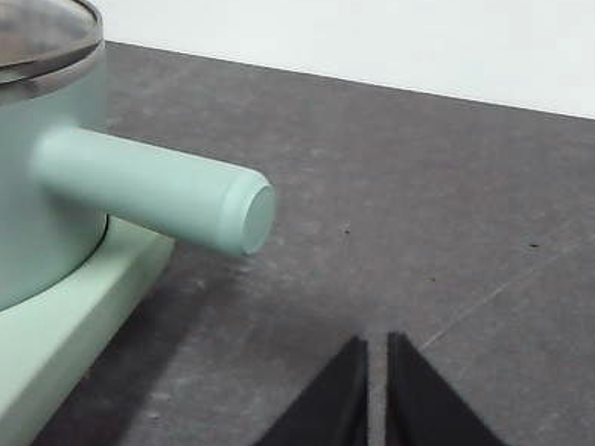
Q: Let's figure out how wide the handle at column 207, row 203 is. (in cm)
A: 3
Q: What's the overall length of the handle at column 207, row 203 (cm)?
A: 9
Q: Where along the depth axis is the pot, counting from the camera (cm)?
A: 23
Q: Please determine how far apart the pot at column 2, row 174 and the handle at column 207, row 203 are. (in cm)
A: 7
